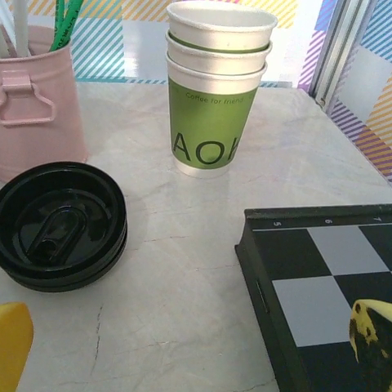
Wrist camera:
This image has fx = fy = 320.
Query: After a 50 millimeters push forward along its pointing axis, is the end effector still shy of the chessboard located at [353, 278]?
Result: Yes.
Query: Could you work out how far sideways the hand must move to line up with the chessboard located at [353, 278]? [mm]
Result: 101 millimeters right.
